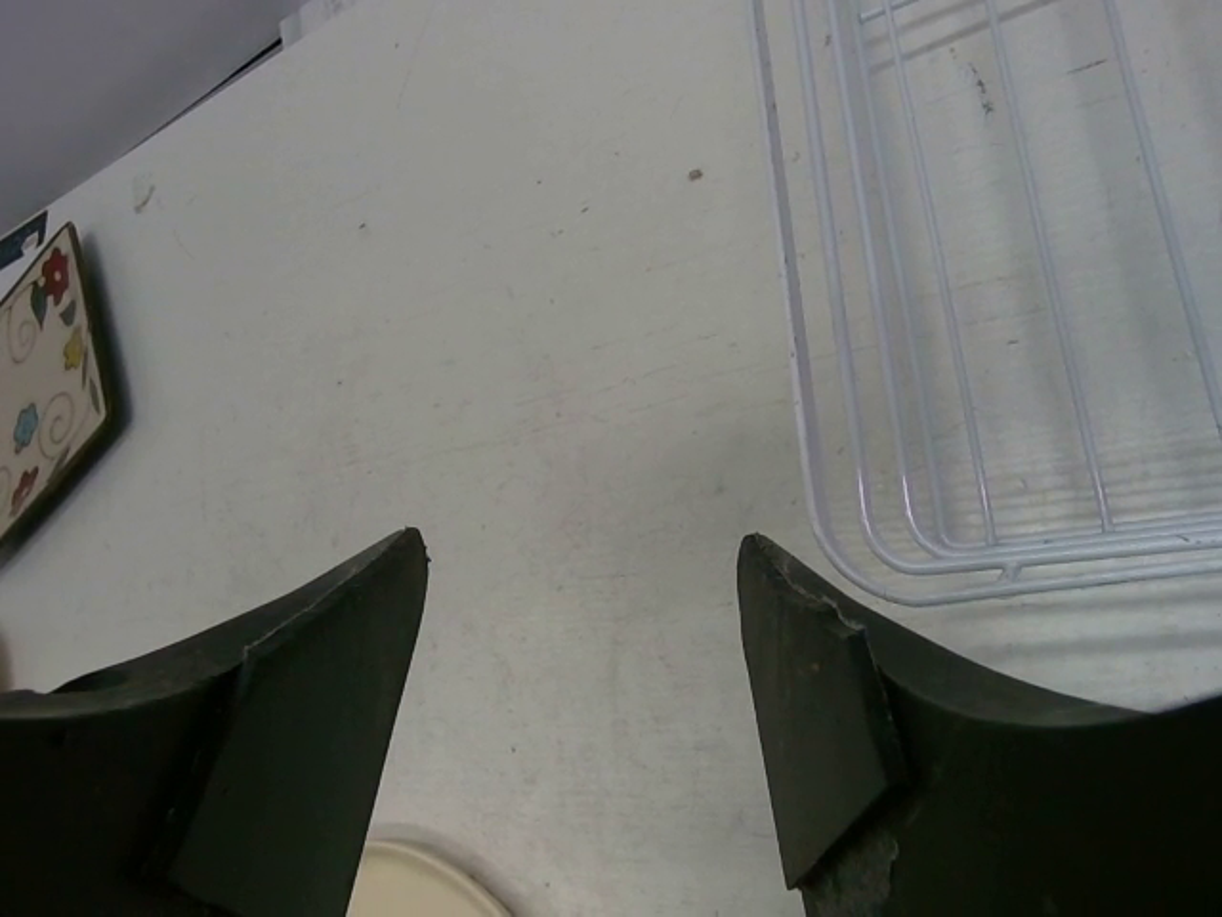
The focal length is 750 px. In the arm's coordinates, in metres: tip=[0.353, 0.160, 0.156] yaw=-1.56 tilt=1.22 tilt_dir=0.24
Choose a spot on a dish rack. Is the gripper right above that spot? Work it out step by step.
Dish rack: pixel (999, 170)
Spot straight below the gripper: (797, 606)
Offset right in the image ~ 0.082 m
Offset up in the image ~ 0.146 m
Image right, in the arm's axes = (cos(yaw), sin(yaw)) = (cos(-1.56), sin(-1.56)) = (0.011, -1.000)
Image up, in the arm's axes = (-sin(yaw), cos(yaw)) = (1.000, 0.011)
Move = offset right * image right + offset up * image up = 0.082 * (0.011, -1.000) + 0.146 * (1.000, 0.011) = (0.147, -0.080) m
Goal = tip + move = (0.353, 0.160) + (0.147, -0.080) = (0.500, 0.080) m
Length of the move = sqrt(0.147**2 + (-0.080)**2) = 0.167 m
Lined up (within 0.02 m)? 0.167 >= 0.02, so no
